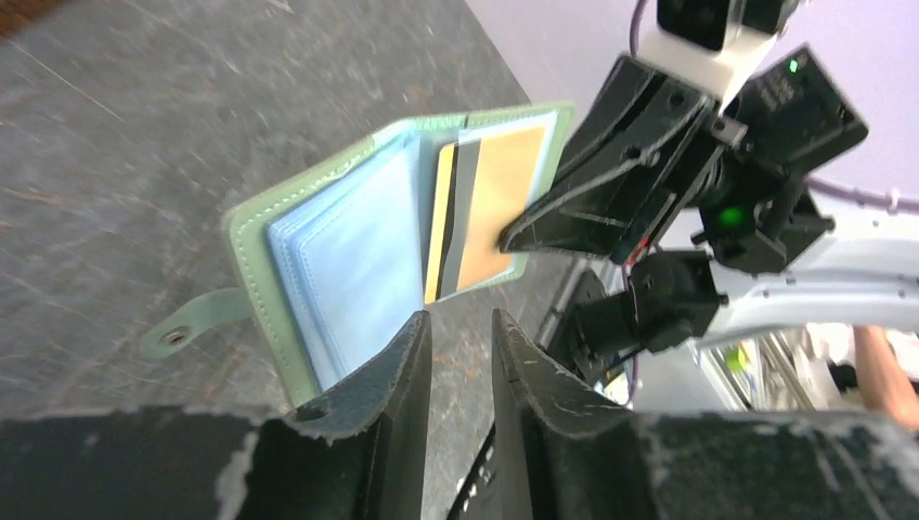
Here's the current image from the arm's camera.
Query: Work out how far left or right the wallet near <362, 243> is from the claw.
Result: Best guess: 3.2 cm left.
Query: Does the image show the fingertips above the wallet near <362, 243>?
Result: No.
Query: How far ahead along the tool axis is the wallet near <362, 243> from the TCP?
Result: Approx. 2.3 cm.
